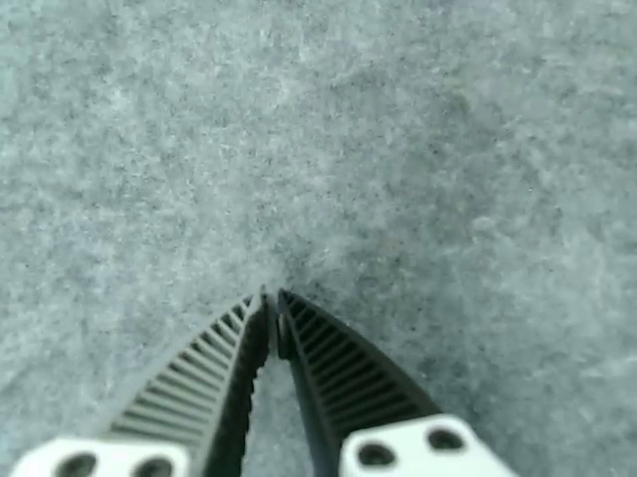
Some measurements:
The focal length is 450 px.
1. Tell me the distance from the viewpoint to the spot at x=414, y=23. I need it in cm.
~17.0 centimeters.
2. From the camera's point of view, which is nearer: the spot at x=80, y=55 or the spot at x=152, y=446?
The spot at x=152, y=446.
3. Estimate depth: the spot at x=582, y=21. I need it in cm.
~17.4 centimeters.
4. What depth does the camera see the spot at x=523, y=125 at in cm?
~16.2 centimeters.
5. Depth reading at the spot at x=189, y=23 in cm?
~16.7 centimeters.
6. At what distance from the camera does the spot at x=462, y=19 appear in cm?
~17.1 centimeters.
